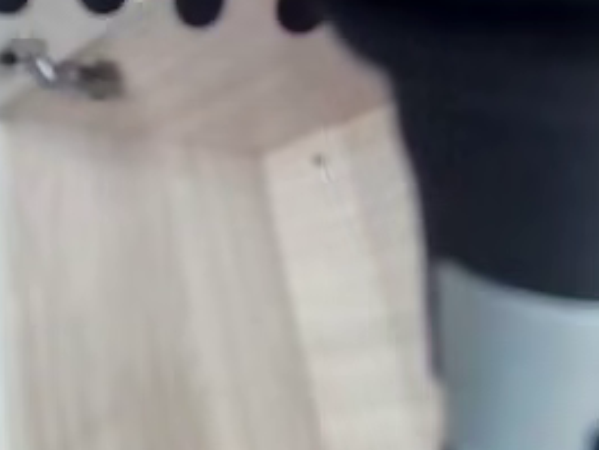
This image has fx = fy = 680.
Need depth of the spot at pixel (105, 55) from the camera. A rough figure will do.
Somewhere near 0.45 metres.

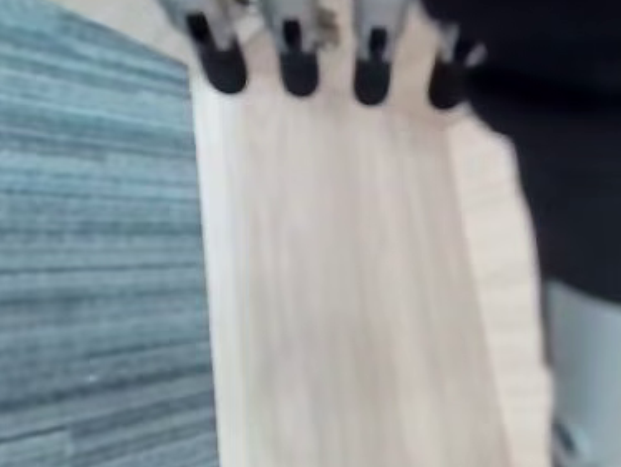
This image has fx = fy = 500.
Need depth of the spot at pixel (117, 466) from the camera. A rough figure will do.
Somewhere near 0.44 metres.

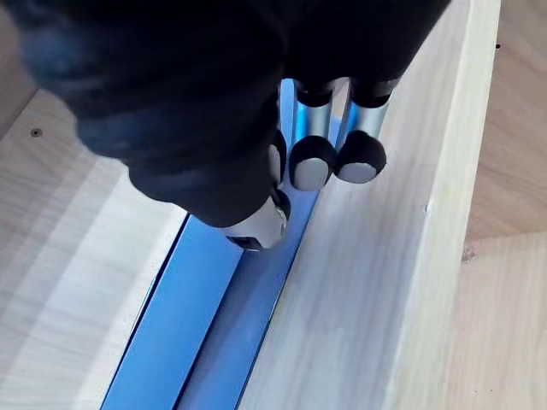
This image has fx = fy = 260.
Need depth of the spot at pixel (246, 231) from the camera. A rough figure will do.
Somewhere near 0.10 metres.

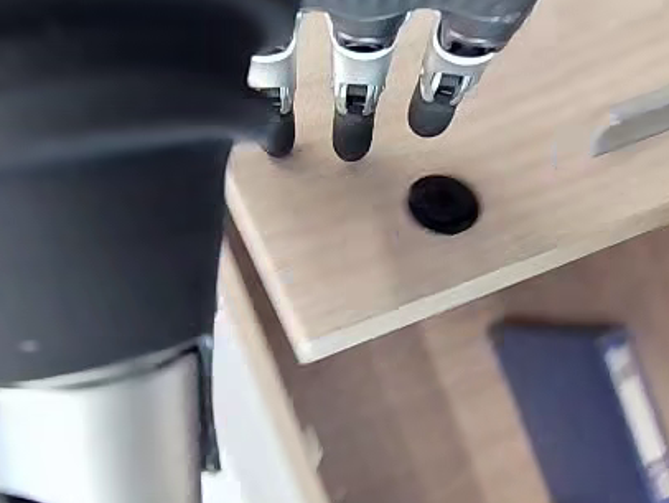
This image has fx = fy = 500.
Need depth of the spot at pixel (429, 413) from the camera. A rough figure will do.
Somewhere near 0.51 metres.

